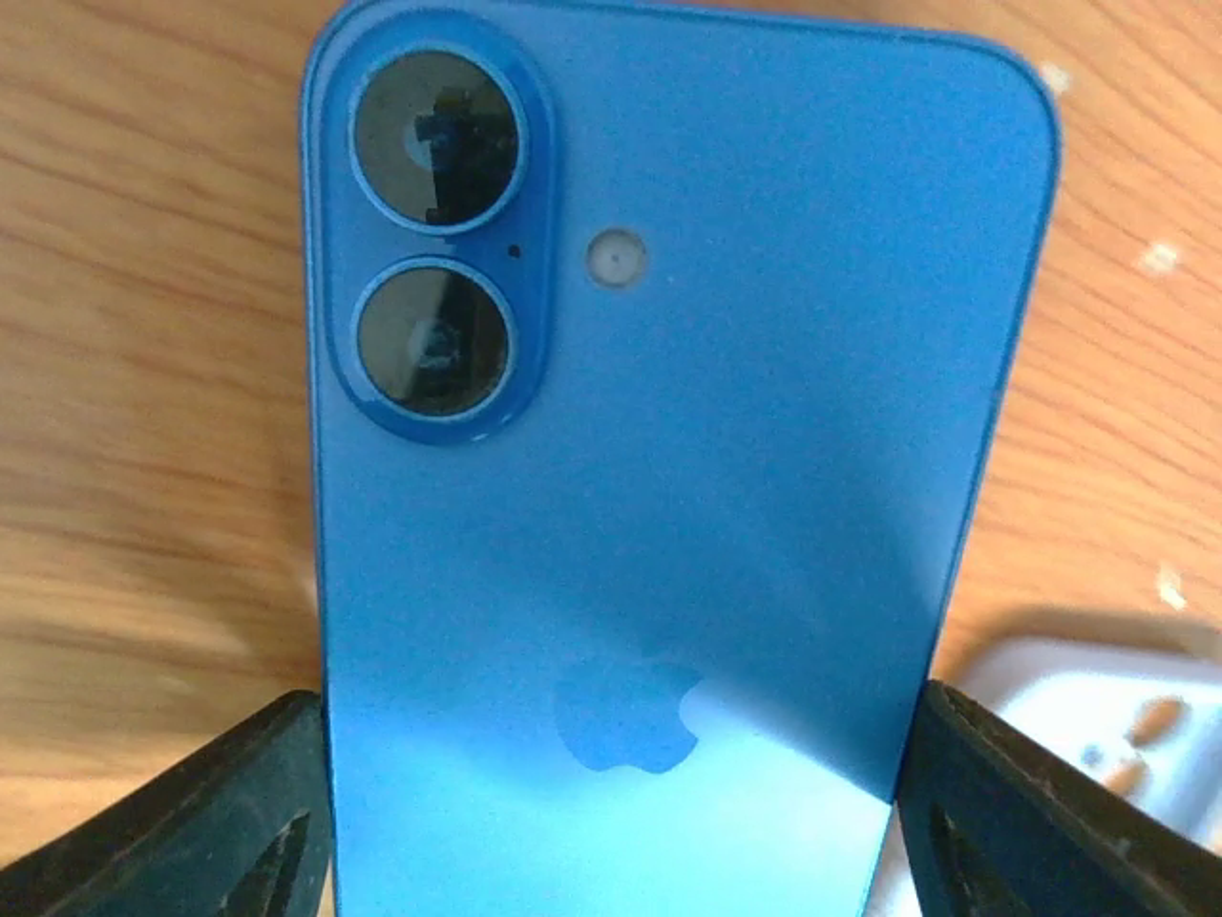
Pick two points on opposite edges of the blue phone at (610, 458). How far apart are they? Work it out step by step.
Physical span ≈ 6.9 cm
Edges: (316, 458), (984, 458)
Apparent span = 984 - 316 = 668 px
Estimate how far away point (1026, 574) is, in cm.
13.0
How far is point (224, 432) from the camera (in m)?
0.08
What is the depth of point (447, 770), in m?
0.09
